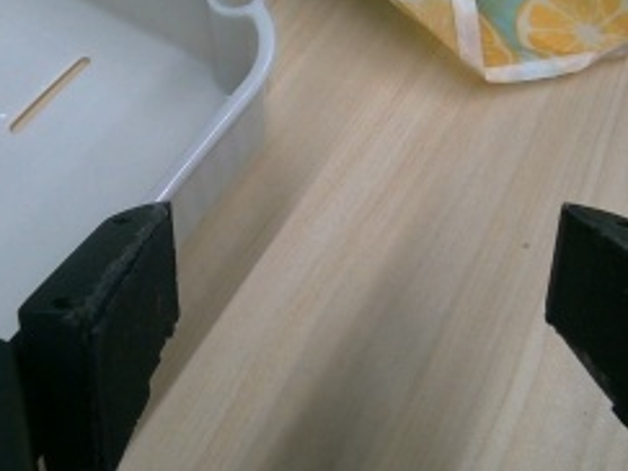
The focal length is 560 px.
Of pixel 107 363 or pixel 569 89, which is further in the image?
pixel 569 89

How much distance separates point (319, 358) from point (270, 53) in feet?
0.267

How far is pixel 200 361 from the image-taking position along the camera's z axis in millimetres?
151

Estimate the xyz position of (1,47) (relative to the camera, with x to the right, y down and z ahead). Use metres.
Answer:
(-0.106, -0.064, 0.187)

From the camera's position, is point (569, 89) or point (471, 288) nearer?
point (471, 288)

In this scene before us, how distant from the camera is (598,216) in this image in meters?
0.094

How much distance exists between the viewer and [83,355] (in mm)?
67

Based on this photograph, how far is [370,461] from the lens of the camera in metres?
0.142

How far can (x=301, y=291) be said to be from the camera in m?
0.159

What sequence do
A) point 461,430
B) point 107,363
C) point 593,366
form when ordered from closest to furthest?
point 107,363 → point 593,366 → point 461,430

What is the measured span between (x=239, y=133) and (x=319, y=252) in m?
0.041

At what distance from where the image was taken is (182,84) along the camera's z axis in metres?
0.183

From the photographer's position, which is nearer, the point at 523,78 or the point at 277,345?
the point at 277,345

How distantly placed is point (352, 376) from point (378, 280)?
0.028m

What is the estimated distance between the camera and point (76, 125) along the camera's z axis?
176 millimetres

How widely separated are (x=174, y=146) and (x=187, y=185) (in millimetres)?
42

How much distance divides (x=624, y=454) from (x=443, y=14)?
13.3cm

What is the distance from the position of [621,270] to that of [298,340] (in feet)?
0.294

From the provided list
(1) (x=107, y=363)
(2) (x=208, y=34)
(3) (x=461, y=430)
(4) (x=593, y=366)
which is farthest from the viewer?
(2) (x=208, y=34)

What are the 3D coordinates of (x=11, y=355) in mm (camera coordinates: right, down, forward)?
(-36, 14, 67)

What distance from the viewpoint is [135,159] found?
17.2 cm

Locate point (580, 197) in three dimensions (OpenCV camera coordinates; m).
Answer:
(0.082, -0.012, 0.172)

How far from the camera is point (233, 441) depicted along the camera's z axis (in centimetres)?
14.3
